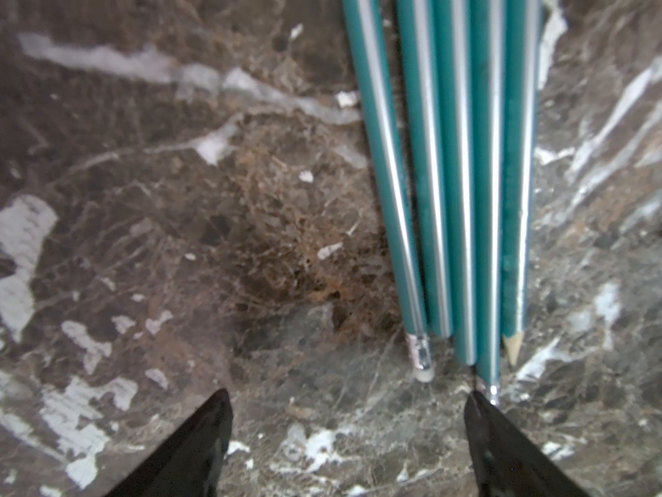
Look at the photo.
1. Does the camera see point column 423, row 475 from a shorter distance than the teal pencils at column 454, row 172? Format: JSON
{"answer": false}
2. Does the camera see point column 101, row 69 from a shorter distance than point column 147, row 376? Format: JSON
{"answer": true}
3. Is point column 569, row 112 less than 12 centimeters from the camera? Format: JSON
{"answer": true}
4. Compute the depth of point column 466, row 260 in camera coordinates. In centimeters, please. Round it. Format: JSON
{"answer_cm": 8}
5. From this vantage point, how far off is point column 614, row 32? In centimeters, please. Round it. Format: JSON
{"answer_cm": 6}
